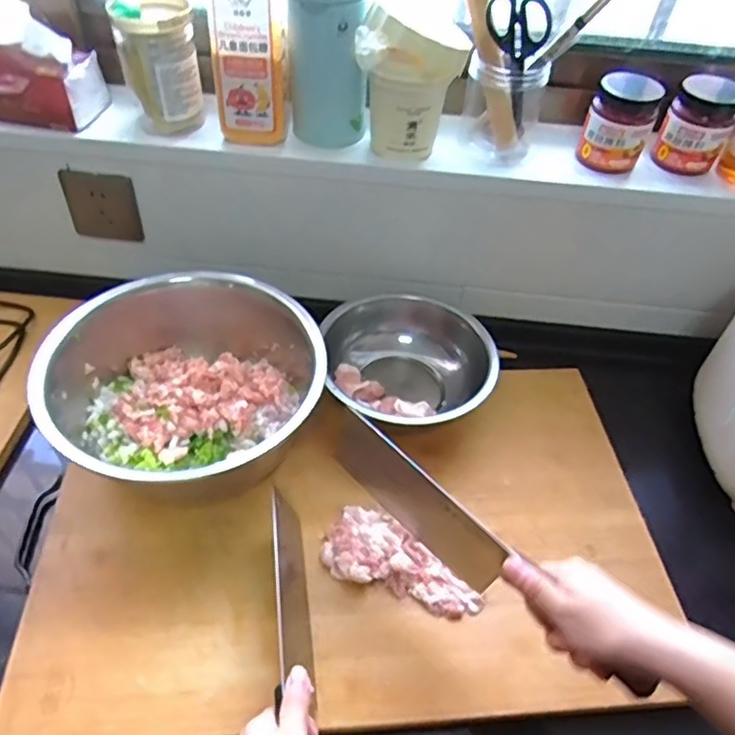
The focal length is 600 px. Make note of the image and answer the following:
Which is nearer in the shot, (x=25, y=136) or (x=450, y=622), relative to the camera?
(x=450, y=622)

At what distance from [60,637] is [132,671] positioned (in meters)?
0.07

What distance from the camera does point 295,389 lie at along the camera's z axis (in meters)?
0.67

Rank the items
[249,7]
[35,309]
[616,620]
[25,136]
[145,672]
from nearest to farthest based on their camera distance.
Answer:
1. [616,620]
2. [145,672]
3. [249,7]
4. [25,136]
5. [35,309]

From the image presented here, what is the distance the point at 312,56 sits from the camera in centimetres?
62.3

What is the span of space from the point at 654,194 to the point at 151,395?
0.58 metres

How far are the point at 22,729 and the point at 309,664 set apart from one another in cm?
22.4

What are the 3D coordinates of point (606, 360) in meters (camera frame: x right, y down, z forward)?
(0.316, -0.009, 0.801)

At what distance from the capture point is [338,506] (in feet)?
2.02

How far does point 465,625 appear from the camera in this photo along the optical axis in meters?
0.54

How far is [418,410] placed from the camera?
66.2 centimetres

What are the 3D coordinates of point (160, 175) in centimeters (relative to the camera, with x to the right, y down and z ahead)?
(-24.2, -22.3, 70.3)

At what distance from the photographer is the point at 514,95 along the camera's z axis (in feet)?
2.09

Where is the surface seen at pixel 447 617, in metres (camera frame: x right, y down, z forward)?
(0.072, 0.227, 0.540)

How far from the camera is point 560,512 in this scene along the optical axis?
627 mm

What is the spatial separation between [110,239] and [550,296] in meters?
0.57

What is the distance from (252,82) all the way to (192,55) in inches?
3.36

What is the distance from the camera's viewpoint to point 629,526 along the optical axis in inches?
24.44

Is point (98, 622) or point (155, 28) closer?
point (98, 622)

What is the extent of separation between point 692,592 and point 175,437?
0.66 m

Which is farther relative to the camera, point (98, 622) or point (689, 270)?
point (689, 270)

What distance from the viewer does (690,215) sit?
674mm

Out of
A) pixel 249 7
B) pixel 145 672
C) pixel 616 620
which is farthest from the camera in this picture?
pixel 249 7
